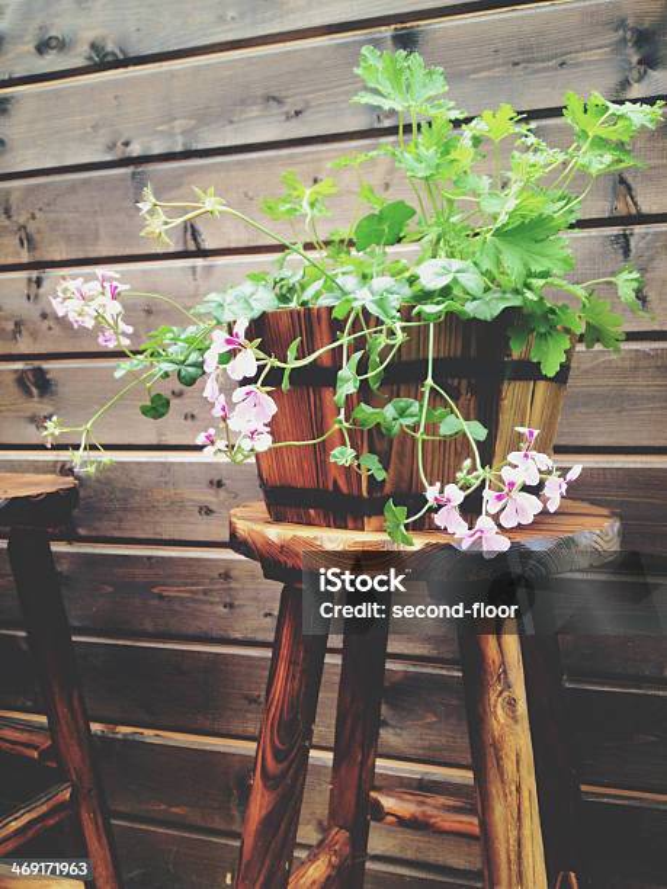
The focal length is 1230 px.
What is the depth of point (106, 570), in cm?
153.2
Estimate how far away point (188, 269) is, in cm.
146.4
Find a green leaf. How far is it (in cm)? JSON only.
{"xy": [401, 83], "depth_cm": 96.0}
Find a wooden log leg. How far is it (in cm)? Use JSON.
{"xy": [358, 740], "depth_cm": 114.8}
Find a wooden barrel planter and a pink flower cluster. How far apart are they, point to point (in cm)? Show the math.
Wooden barrel planter: pixel (316, 413), depth ≈ 94.4 cm
Pink flower cluster: pixel (503, 498), depth ≈ 89.4 cm
Offset in the image plane ≈ 15.1 cm
Depth offset = 94.4 - 89.4 = 5.0 cm
Straight-line distance = √(offset in the image plane² + depth offset²) = √(15.1² + 5.0²) = 15.9 cm
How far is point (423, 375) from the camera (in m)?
0.930
